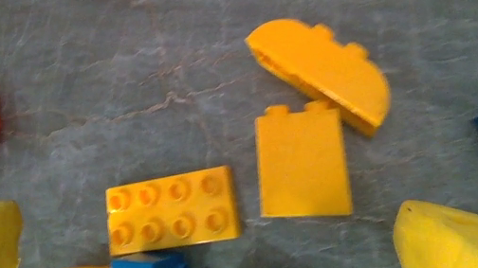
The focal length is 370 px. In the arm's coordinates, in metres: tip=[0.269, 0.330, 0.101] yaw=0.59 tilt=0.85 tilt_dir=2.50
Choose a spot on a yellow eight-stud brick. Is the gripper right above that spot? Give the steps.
Yellow eight-stud brick: pixel (173, 206)
Spot straight below the gripper: (257, 215)
Error right in the picture ≈ -0.045 m
Error up in the picture ≈ 0.004 m
Picture right, in the arm's axes = (cos(yaw), sin(yaw)) = (cos(0.59), sin(0.59)) = (0.831, 0.556)
Picture up, in the arm's axes = (-sin(yaw), cos(yaw)) = (-0.556, 0.831)
Move = error right · picture right + error up · picture up = -0.045 · (0.831, 0.556) + 0.004 · (-0.556, 0.831) = (-0.040, -0.022) m
Target = tip + move = (0.269, 0.330) + (-0.040, -0.022) = (0.229, 0.308) m
Length of the move = √((-0.040)² + (-0.022)²) = 0.046 m
Lined up (within 0.02 m)? 0.046 ≥ 0.02, so no
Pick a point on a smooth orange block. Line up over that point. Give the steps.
Smooth orange block: pixel (303, 164)
Spot straight below the gripper: (257, 215)
Error right in the picture ≈ 0.018 m
Error up in the picture ≈ 0.018 m
Picture right, in the arm's axes = (cos(yaw), sin(yaw)) = (cos(0.59), sin(0.59)) = (0.831, 0.556)
Picture up, in the arm's axes = (-sin(yaw), cos(yaw)) = (-0.556, 0.831)
Move = error right · picture right + error up · picture up = 0.018 · (0.831, 0.556) + 0.018 · (-0.556, 0.831) = (0.005, 0.025) m
Target = tip + move = (0.269, 0.330) + (0.005, 0.025) = (0.274, 0.355) m
Length of the move = √(0.005² + 0.025²) = 0.025 m
Lined up to begin with (within 0.02 m)? 0.025 ≥ 0.02, so no
